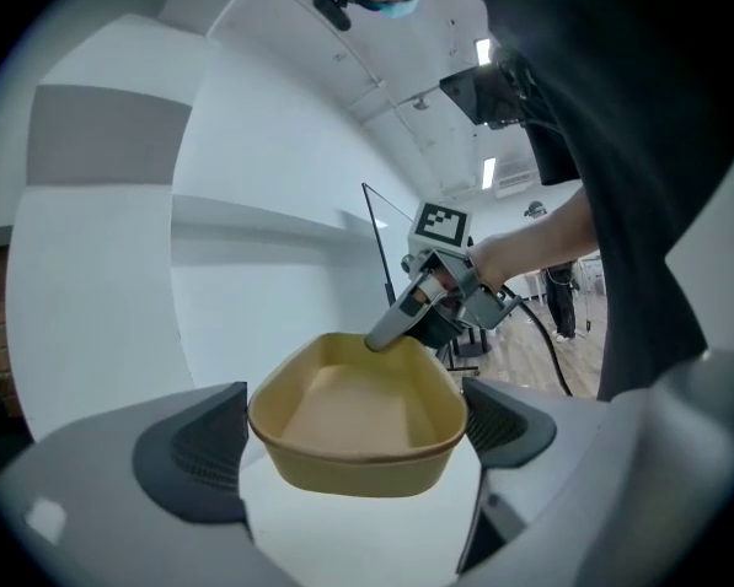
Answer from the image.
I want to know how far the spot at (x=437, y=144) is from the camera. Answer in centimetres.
Depth: 258.2 cm.
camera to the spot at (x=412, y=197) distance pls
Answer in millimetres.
Maybe 3140 mm.
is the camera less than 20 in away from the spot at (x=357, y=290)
no
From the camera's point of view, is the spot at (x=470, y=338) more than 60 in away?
yes
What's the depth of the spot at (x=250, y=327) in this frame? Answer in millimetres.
The camera is 581 mm from the spot at (x=250, y=327).
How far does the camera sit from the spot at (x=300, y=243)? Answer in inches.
Estimated at 34.1 in.
